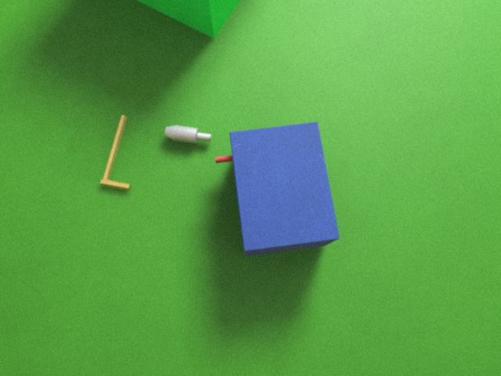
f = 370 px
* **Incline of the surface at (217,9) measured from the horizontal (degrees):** 90°
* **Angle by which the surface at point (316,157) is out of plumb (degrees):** 90°
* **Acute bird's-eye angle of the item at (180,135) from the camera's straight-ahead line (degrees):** 81°
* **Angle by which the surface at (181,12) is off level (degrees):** 90°
